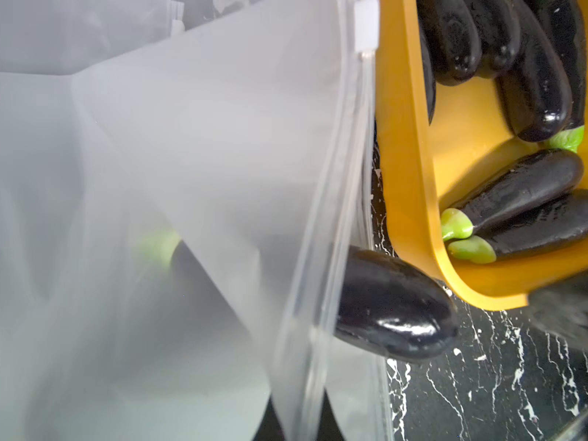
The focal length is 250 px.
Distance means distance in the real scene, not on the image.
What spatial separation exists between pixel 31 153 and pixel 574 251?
0.391 meters

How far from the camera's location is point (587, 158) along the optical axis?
0.228 metres

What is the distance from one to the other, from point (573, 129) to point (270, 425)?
337 mm

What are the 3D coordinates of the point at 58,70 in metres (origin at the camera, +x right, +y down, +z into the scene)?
(-0.133, -0.079, 0.140)

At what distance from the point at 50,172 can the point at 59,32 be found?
0.245 ft

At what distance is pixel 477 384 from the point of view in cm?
23.6

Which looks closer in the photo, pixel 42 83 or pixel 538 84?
pixel 42 83

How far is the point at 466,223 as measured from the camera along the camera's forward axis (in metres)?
0.197

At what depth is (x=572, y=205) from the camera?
0.687 feet

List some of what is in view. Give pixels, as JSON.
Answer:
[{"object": "frosted translucent zip-top bag", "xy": [221, 172]}, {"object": "dark purple eggplant", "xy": [388, 317]}]

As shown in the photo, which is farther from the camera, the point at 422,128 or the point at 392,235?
the point at 392,235

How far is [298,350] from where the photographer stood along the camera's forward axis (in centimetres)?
8.9

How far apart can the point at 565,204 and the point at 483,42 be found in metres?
0.150

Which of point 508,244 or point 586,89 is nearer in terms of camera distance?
point 508,244

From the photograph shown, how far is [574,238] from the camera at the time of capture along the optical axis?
20.6 cm

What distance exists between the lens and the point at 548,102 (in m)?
0.204

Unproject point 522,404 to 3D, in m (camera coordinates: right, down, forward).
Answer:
(0.231, 0.174, 0.249)

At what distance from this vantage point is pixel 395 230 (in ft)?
0.582
